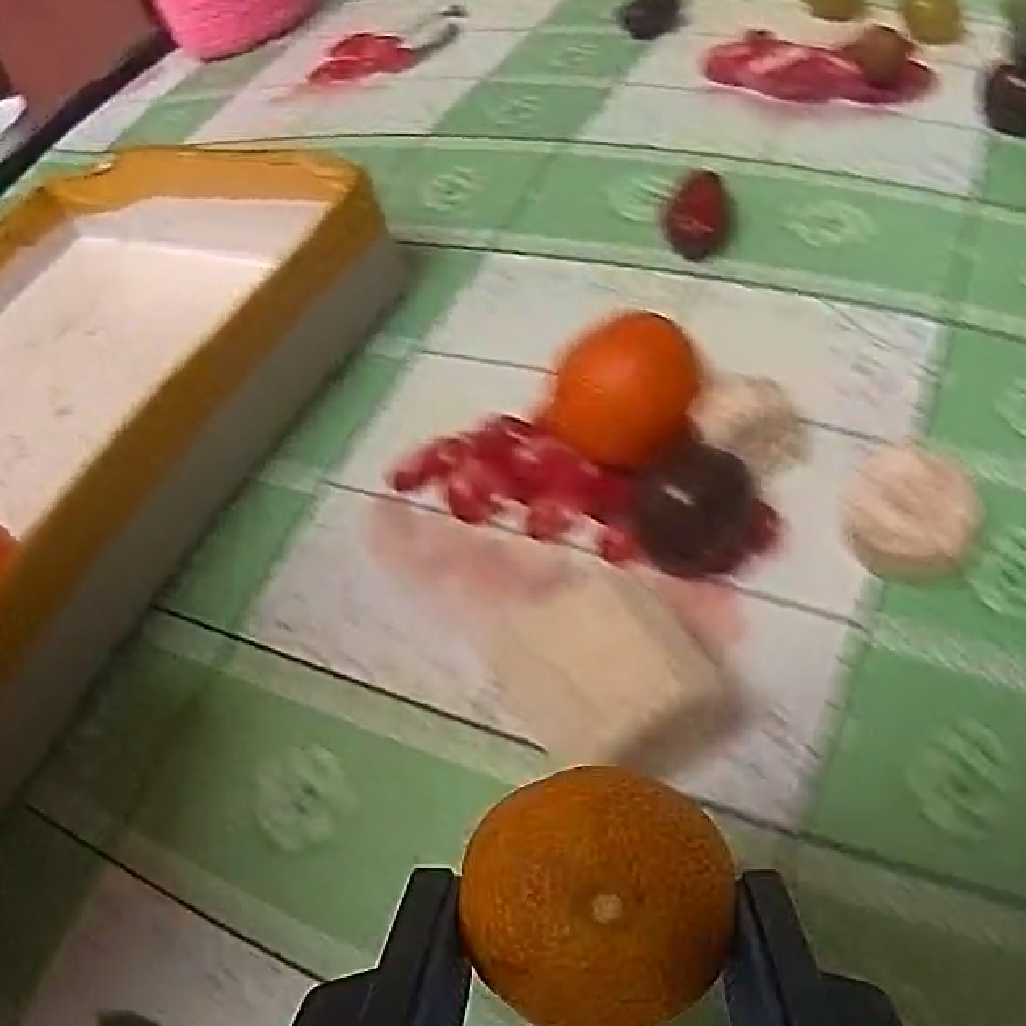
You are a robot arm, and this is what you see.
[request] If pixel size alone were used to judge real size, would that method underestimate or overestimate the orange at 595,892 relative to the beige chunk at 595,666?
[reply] overestimate
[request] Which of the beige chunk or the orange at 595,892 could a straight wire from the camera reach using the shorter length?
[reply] the orange
